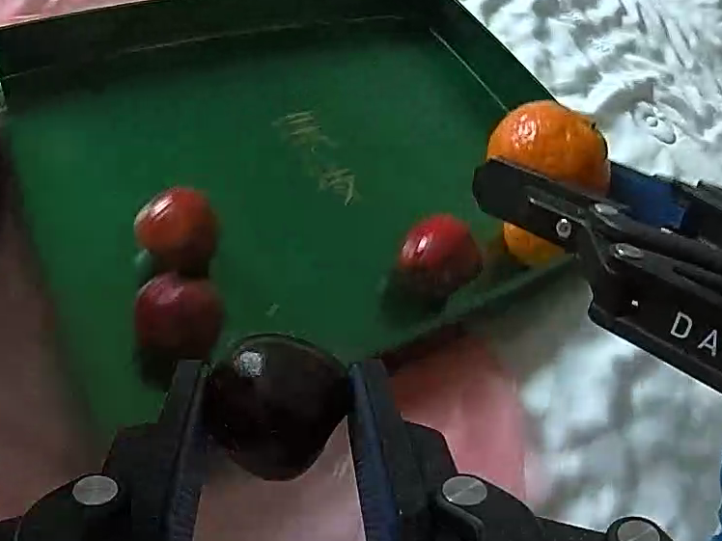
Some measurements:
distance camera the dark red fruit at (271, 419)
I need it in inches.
4.0 inches
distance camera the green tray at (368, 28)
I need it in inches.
15.0 inches
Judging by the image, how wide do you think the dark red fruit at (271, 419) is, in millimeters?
26 millimeters
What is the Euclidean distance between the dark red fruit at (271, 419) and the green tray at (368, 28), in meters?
0.330 meters
